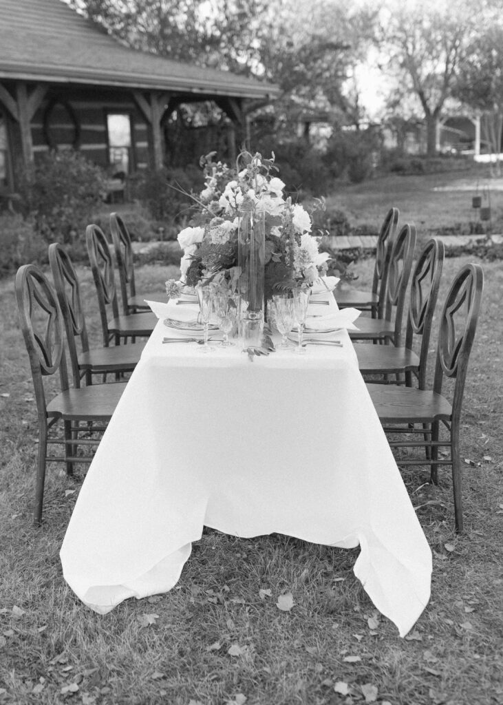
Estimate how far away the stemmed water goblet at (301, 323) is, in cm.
305.9
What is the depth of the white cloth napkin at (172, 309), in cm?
357.0
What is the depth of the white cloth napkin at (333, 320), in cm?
342.4
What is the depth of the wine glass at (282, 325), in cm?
306.1
